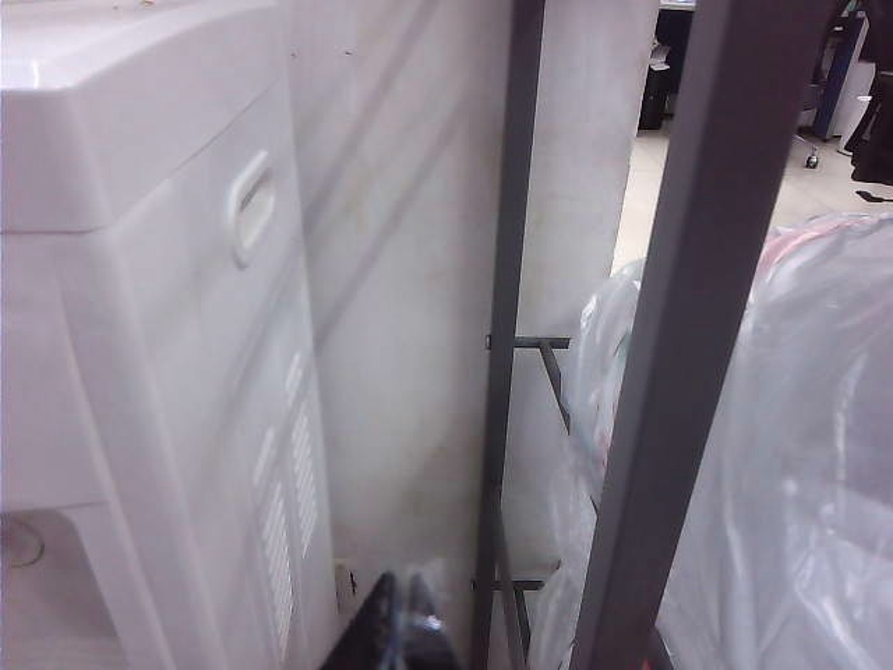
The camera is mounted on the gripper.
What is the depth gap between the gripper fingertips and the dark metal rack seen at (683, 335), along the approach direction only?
0.072 m.
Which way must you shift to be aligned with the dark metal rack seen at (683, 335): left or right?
Right.
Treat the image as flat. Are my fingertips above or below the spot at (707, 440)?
Below.
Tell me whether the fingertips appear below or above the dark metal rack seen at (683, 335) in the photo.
Below.
